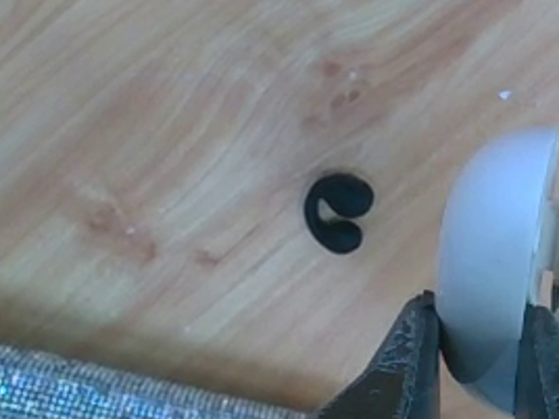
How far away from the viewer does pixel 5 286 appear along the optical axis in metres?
0.335

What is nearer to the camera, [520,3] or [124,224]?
[520,3]

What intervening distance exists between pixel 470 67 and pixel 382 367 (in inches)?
8.05

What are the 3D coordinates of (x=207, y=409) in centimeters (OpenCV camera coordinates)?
(-2.2, 6.5, 30.6)

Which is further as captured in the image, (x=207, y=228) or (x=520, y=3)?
(x=207, y=228)

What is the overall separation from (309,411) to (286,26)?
137 mm

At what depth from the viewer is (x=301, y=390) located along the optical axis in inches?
13.03

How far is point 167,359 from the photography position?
1.097 feet

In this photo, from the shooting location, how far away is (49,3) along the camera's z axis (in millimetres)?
311

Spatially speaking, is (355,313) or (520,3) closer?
(520,3)

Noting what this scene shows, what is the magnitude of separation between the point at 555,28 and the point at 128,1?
0.139 meters

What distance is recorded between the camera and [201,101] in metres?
0.312

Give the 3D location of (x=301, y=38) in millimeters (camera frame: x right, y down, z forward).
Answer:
(8, -56, 303)

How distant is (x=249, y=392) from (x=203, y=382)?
0.016 metres

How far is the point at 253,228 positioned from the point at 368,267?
41mm

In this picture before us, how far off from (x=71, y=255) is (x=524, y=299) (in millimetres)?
229

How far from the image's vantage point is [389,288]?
1.044 ft

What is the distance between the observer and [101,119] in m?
0.318

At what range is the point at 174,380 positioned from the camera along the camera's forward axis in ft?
1.102

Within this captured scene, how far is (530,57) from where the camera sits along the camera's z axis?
0.964 feet

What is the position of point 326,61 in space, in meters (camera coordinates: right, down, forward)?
(0.017, -0.049, 0.304)
